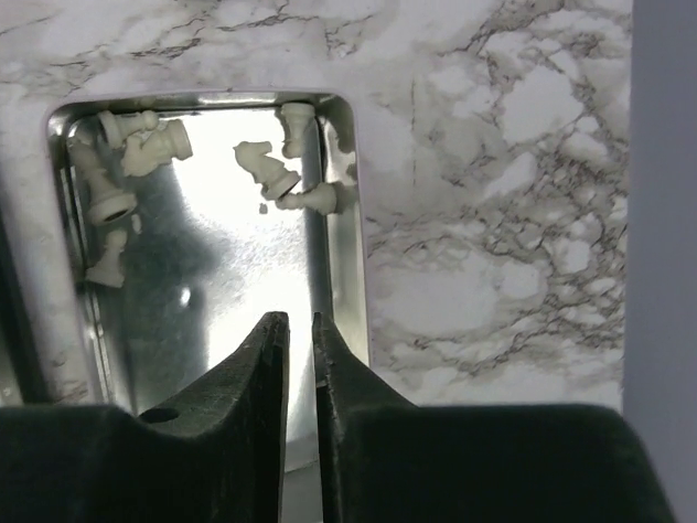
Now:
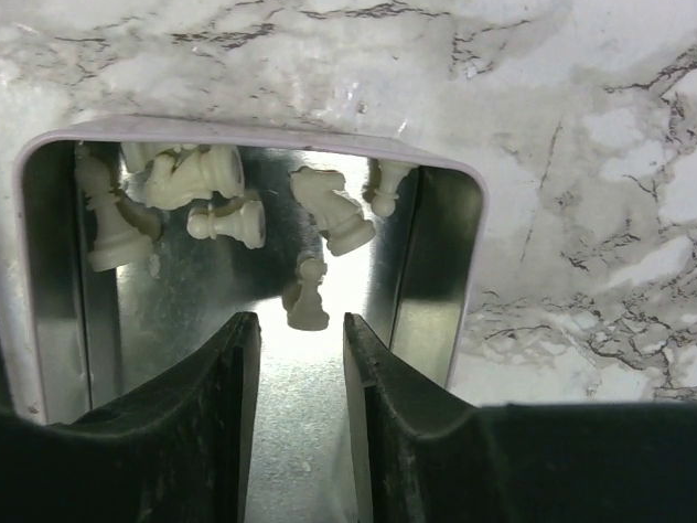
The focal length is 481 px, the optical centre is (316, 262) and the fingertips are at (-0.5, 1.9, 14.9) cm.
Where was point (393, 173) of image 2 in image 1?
[297, 123]
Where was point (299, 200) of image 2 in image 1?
[241, 164]
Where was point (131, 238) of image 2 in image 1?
[118, 194]
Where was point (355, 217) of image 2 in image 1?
[283, 169]
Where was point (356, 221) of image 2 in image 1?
[284, 171]
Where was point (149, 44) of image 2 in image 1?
[116, 61]
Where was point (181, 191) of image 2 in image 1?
[150, 159]
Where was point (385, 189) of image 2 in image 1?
[294, 136]
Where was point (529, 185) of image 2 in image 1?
[404, 128]
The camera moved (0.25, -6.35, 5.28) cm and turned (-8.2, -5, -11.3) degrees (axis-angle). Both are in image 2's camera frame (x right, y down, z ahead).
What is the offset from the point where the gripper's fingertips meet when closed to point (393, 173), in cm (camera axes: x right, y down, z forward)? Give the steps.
Match in image 1: (297, 123)
Lens distortion: small
With the camera's turn undone = (297, 123) rotated by (8.2, 5, 11.3) degrees = (375, 48)
Parallax in y = 48 - 173 = -125 px
Pixels from centre = 48 - 262 = -214 px
Depth = (focal length * move down - pixels from centre * move ahead) / parallax = (481 * (-6.35) - (-214) * 5.28) / (-125) = (-3054.35 - (-1129.92)) / (-125) = -1924.43 / (-125) = 15.4 cm
Right of the camera = (x - centre x) * depth / focal length = (393 - 316) * 15.4 / 481 = 2.5 cm
Down from the camera = (y - centre y) * depth / focal length = (173 - 262) * 15.4 / 481 = -2.8 cm
From the fingertips = (right, down, depth) - fingertips = (2.5, -2.8, 15.4) - (-0.5, 1.9, 14.9) = (3.0, -4.7, 0.5) cm
Between the fingers? no
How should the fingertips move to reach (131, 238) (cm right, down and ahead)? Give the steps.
Match in image 1: (118, 194)
Lens distortion: small
With the camera's turn undone = (118, 194) rotated by (8.2, 5, 11.3) degrees = (183, 91)
Parallax in y = 91 - 238 = -147 px
Pixels from centre = 91 - 262 = -171 px
Depth = (focal length * move down - pixels from centre * move ahead) / parallax = (481 * (-6.35) - (-171) * 5.28) / (-147) = (-3054.35 - (-902.88)) / (-147) = -2151.47 / (-147) = 14.6 cm
Right of the camera = (x - centre x) * depth / focal length = (131 - 316) * 14.6 / 481 = -5.6 cm
Down from the camera = (y - centre y) * depth / focal length = (238 - 262) * 14.6 / 481 = -0.7 cm
From the fingertips = (right, down, depth) - fingertips = (-5.6, -0.7, 14.6) - (-0.5, 1.9, 14.9) = (-5.1, -2.6, -0.3) cm
Between the fingers? no
